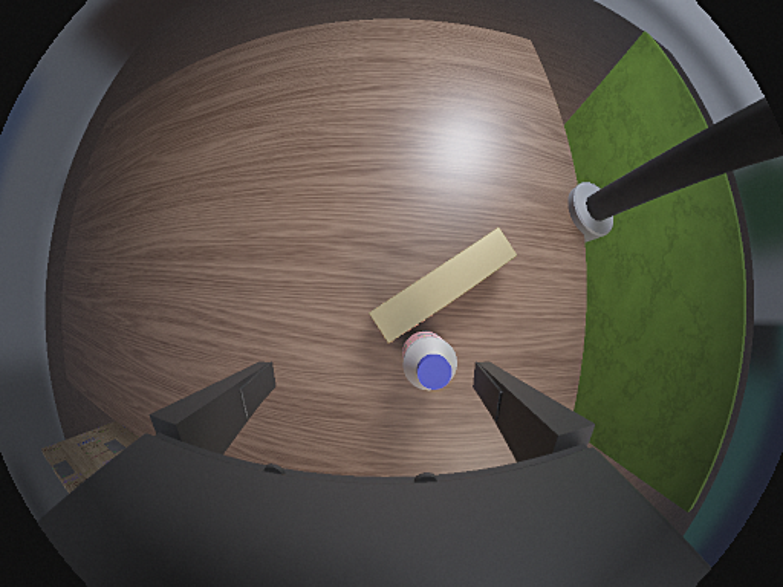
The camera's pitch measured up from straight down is 3 deg.
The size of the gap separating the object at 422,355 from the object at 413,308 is 1.0 centimeters.
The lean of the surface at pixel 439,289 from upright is 90 deg.
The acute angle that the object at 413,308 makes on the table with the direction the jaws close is 33 deg.
